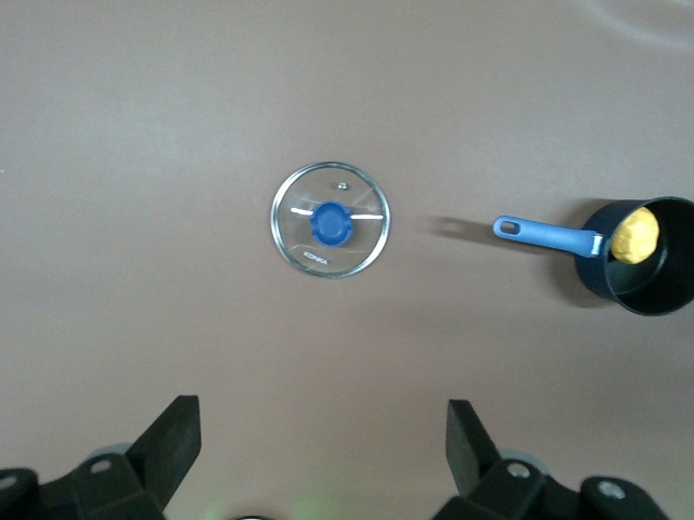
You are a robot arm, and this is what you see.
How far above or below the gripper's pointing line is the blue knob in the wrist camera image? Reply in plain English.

Moving 8.7 cm up aligns it.

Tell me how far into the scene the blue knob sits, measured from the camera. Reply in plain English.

It's roughly 56.3 cm from the lens.

